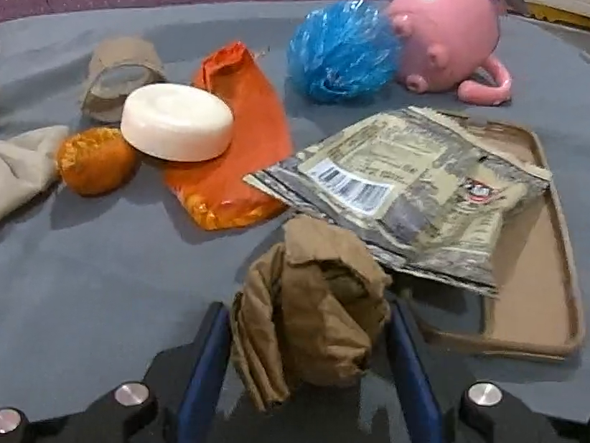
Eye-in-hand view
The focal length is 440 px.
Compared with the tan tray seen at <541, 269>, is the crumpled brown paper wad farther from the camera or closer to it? Closer
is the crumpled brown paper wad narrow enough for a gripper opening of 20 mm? No
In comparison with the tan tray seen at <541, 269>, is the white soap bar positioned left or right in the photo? Left
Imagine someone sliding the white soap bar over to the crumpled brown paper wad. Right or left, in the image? Right
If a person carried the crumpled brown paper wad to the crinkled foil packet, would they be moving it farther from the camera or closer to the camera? Farther
